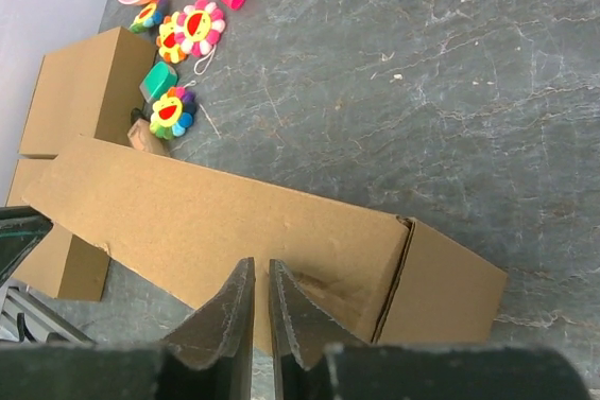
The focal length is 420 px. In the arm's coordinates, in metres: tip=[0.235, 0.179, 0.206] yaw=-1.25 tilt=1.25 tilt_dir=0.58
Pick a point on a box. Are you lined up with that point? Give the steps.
Box: at (398, 283)
Where the gripper would land if it went straight down: (269, 270)
Error right in the picture ~ 0.042 m
Error up in the picture ~ -0.008 m
Picture right, in the arm's axes = (cos(yaw), sin(yaw)) = (cos(-1.25), sin(-1.25)) = (0.315, -0.949)
Picture up, in the arm's axes = (-sin(yaw), cos(yaw)) = (0.949, 0.315)
Move = error right * picture right + error up * picture up = 0.042 * (0.315, -0.949) + (-0.008) * (0.949, 0.315) = (0.006, -0.042) m
Goal = tip + move = (0.235, 0.179) + (0.006, -0.042) = (0.241, 0.137) m
Length of the move = sqrt(0.006**2 + (-0.042)**2) = 0.042 m
Lined up (within 0.02 m)? 0.042 >= 0.02, so no
